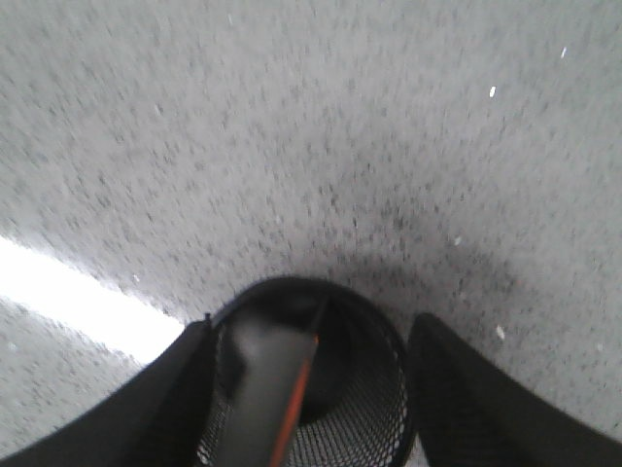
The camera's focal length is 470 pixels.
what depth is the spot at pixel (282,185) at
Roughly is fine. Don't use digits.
twenty-eight centimetres
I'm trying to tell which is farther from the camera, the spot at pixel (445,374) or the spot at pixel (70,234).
the spot at pixel (70,234)
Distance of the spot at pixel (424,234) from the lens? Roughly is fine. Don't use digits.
twenty-nine centimetres
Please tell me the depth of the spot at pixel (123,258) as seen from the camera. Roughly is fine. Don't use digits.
twenty-six centimetres
